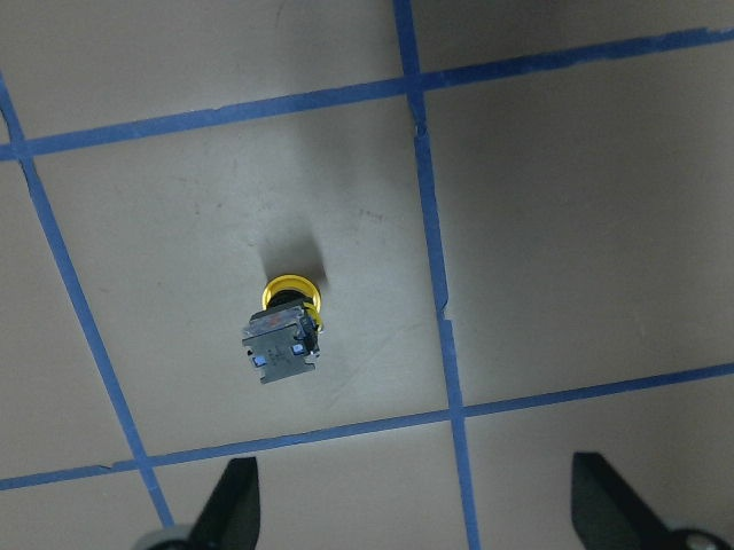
closest to cam between the spot at pixel (406, 461) and the spot at pixel (717, 76)? Return JSON.
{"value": "spot at pixel (717, 76)"}
Of the spot at pixel (546, 322) and the spot at pixel (672, 490), is the latter farther from the camera? Return JSON.
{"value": true}
Please tell me the depth of the spot at pixel (109, 466) as seen from the camera. Use mm. Roughly is fine. Return JSON.
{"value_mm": 407}
